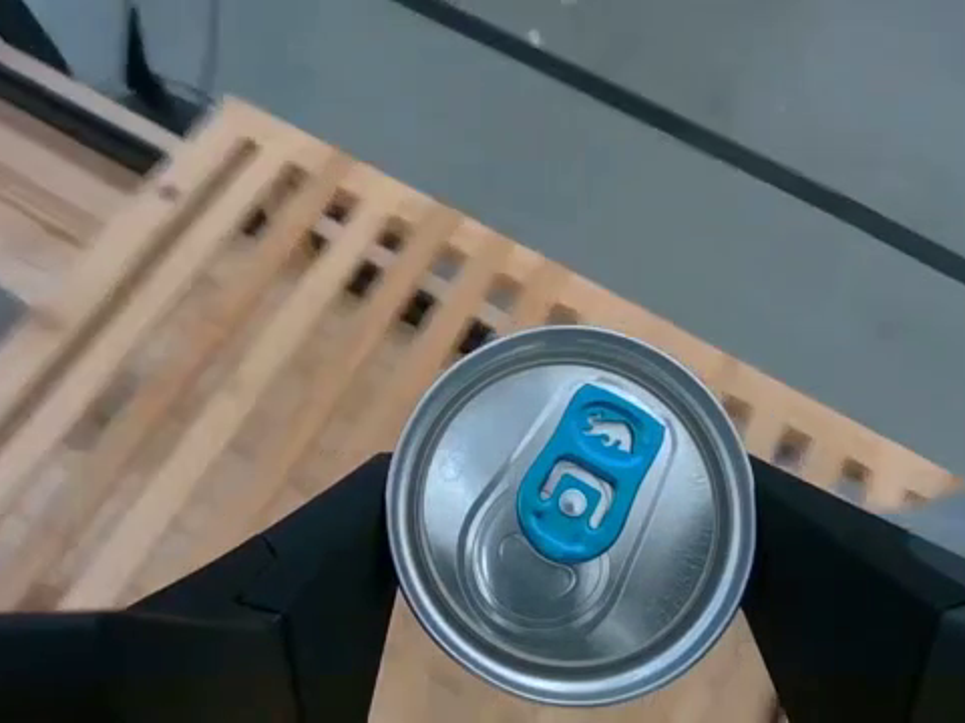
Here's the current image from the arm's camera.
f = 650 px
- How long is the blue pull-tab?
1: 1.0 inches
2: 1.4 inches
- 1
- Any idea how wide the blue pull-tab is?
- 0.6 inches
